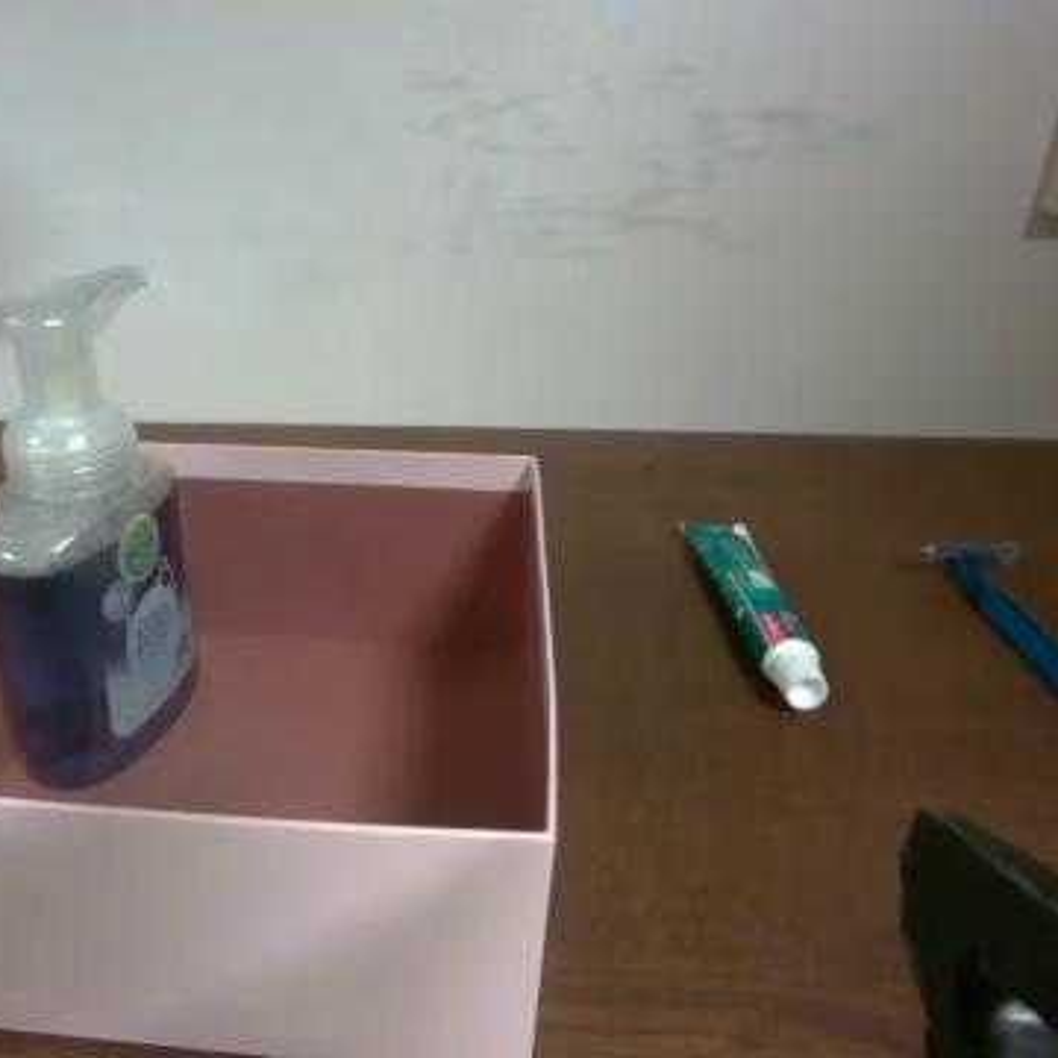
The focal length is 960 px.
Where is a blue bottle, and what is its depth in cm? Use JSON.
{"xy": [80, 556], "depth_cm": 31.0}
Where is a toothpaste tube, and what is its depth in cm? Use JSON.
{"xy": [786, 650], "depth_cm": 38.0}
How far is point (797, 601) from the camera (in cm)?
44.8
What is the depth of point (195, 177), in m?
0.562
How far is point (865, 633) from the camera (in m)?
0.426
